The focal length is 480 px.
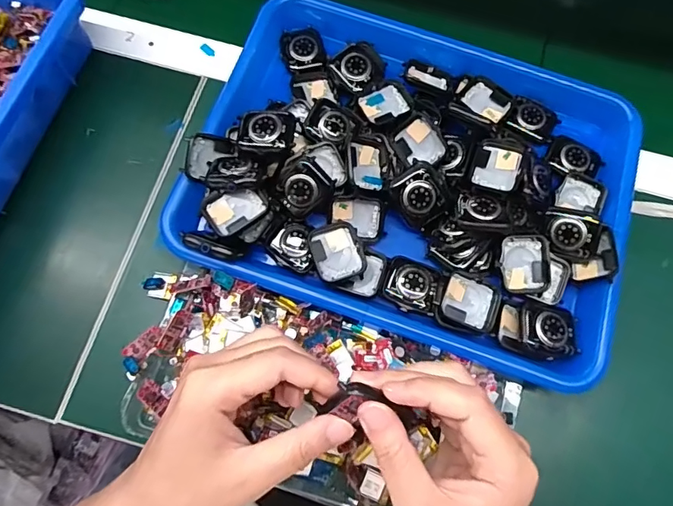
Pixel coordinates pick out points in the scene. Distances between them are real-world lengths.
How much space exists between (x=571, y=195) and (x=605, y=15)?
0.697 m

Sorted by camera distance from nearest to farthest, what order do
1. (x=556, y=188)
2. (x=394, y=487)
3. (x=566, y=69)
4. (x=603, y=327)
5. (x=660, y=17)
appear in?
(x=394, y=487)
(x=603, y=327)
(x=556, y=188)
(x=660, y=17)
(x=566, y=69)

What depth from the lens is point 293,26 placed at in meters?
0.404

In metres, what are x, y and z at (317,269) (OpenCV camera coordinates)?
(-0.013, 0.011, 0.348)

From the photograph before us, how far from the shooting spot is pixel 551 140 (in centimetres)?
38.8

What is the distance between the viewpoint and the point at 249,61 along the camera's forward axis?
1.253ft

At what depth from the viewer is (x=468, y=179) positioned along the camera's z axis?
14.00 inches

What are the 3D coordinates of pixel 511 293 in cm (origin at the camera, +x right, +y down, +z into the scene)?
(12.7, 2.9, 34.7)

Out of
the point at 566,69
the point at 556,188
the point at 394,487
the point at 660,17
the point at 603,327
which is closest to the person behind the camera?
the point at 394,487

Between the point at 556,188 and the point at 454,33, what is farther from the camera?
the point at 454,33

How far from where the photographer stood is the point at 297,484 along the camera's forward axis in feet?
1.107

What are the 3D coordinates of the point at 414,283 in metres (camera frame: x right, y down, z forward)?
(0.058, 0.021, 0.351)

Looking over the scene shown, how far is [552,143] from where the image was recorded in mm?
389

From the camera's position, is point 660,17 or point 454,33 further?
point 454,33

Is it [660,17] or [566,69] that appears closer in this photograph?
[660,17]

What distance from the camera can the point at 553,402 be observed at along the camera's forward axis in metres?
0.356

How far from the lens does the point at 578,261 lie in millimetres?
358

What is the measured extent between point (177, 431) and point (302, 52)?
0.303 m

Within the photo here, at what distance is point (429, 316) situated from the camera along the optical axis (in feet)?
1.140

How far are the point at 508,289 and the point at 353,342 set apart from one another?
11.9 cm

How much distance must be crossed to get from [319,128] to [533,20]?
31.68 inches

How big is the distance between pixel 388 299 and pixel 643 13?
845mm

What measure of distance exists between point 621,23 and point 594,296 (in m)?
0.769
